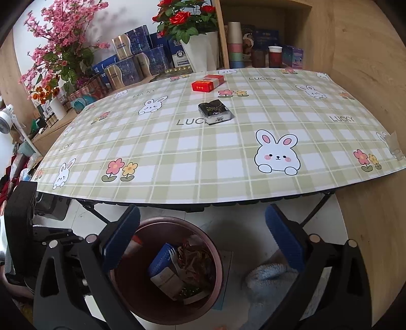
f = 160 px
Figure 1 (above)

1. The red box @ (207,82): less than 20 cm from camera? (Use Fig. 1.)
Nope
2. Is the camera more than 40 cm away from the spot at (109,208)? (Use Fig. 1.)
Yep
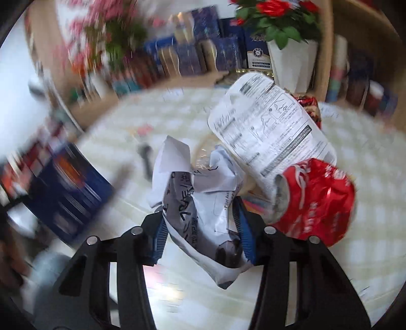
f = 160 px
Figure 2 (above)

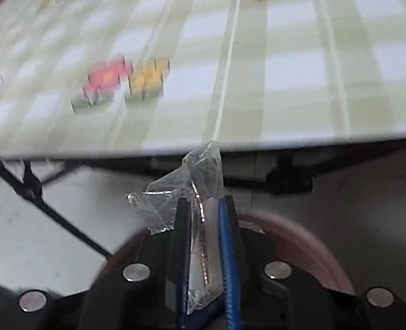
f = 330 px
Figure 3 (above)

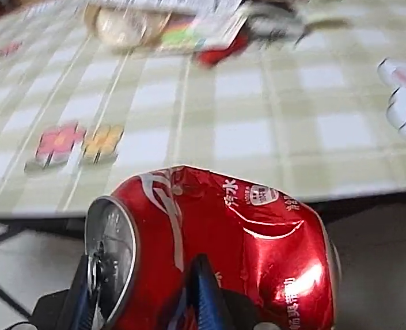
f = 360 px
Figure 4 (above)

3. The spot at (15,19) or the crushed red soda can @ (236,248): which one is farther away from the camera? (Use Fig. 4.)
The spot at (15,19)
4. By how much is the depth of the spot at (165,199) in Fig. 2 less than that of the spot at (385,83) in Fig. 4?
13.9 cm
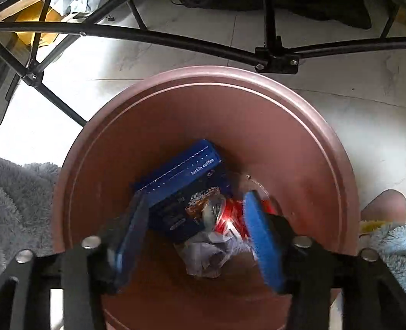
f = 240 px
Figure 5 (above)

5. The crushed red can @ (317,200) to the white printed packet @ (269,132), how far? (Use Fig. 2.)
9.5 cm
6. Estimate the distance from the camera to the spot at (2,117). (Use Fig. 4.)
30.9 cm
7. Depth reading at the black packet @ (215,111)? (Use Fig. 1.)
28.6 cm
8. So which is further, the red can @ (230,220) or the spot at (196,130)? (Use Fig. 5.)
The red can @ (230,220)
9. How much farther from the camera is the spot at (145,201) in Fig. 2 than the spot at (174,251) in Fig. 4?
13.0 cm
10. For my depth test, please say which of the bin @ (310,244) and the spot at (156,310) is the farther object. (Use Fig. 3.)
The bin @ (310,244)
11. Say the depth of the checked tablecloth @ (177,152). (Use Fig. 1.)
25.0 cm
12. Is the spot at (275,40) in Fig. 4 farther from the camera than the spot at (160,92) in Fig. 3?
Yep
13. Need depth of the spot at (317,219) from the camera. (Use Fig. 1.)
53.6 cm
